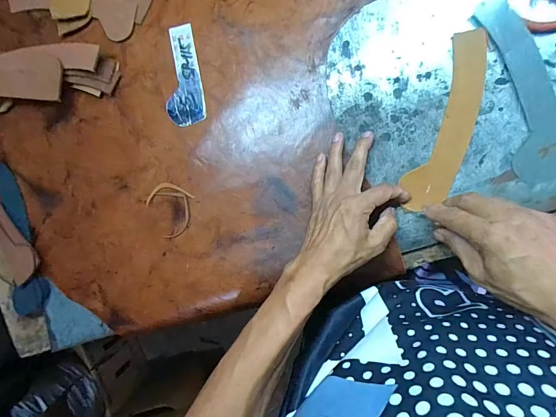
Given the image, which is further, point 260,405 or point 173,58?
point 173,58

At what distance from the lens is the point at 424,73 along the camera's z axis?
388 mm

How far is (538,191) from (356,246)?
205mm

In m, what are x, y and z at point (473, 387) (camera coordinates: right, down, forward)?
(0.128, 0.117, 0.224)

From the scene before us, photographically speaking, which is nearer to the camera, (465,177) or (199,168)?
(465,177)

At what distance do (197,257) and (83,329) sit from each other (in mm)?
211

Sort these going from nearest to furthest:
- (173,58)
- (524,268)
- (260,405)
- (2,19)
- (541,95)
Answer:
1. (524,268)
2. (260,405)
3. (541,95)
4. (173,58)
5. (2,19)

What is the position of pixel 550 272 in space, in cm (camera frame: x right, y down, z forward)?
(21.7, 5.1, 27.3)

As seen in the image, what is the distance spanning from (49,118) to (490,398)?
579 millimetres

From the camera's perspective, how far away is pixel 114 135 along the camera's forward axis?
46.4cm

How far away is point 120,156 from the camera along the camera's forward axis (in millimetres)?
468

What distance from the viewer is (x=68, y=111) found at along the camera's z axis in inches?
18.66

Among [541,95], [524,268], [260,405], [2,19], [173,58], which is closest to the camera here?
[524,268]

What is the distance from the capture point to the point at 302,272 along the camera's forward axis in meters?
0.350

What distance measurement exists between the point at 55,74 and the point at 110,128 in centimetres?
8.9

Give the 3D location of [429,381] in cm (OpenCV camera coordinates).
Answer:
(10.1, 11.5, 22.9)

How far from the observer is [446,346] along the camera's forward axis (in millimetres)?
260

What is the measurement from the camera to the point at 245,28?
0.423 meters

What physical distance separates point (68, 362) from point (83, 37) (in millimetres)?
1150

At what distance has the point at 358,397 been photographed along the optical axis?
0.245 meters

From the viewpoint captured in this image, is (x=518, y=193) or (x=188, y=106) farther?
(x=188, y=106)

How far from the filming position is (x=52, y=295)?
497 millimetres

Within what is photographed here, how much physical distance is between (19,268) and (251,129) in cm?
38.7
